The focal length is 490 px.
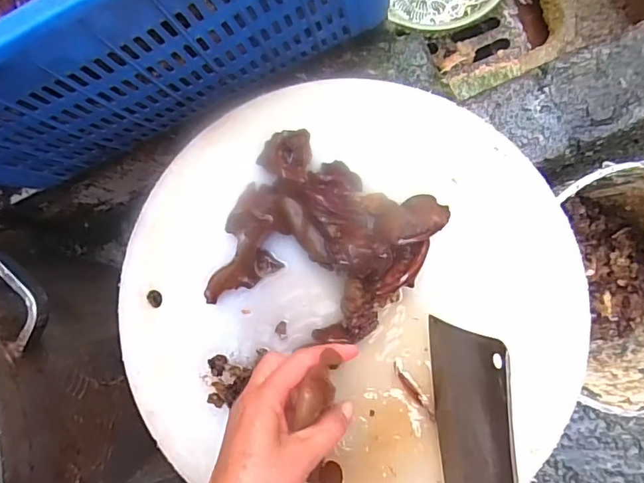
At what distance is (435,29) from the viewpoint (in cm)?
102.3

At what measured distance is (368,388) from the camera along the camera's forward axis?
43.5cm

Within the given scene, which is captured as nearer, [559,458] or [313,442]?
[313,442]

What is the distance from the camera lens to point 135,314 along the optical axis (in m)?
0.471

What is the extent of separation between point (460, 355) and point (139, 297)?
0.989 ft

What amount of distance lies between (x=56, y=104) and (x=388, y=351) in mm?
379

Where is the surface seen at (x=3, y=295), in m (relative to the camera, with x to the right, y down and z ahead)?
(-0.338, 0.057, 0.514)

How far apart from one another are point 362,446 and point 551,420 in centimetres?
16.0

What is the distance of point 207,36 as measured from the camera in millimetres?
450

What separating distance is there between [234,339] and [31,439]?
0.215 meters

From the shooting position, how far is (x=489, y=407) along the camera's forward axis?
33.8 cm

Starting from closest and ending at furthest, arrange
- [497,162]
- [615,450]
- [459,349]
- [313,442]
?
[313,442] < [459,349] < [497,162] < [615,450]

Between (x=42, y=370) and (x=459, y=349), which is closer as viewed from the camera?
(x=459, y=349)

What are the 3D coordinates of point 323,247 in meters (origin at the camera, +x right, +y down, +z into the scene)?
(0.001, 0.005, 0.405)

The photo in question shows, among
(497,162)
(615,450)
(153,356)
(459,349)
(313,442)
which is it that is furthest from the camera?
(615,450)

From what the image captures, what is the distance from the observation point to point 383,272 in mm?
403

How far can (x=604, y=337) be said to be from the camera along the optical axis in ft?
2.690

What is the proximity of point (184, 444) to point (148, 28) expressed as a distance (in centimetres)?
36.8

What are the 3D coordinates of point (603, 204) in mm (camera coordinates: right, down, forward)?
(475, -63, 824)

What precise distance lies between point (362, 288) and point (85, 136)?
1.142ft

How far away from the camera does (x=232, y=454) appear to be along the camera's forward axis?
300 millimetres

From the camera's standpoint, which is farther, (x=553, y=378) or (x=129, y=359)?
(x=129, y=359)

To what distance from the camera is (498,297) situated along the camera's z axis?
0.425m
